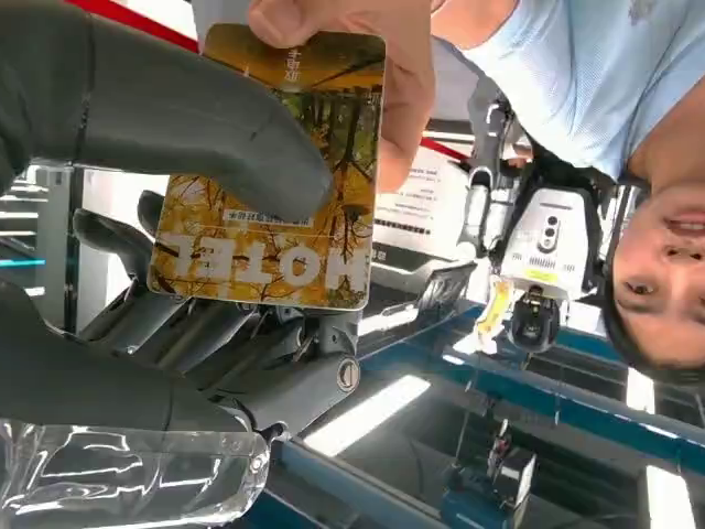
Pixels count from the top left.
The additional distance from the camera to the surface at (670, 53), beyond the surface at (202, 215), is 411 millimeters.
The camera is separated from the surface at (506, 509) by 1690 millimeters.
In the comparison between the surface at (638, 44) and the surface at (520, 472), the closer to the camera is the surface at (638, 44).
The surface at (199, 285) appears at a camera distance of 116 millimeters.
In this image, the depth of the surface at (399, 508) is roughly 1807 millimeters.
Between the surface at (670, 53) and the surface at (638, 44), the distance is 34 millimeters.
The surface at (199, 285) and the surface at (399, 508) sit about 1937 millimeters from each other.
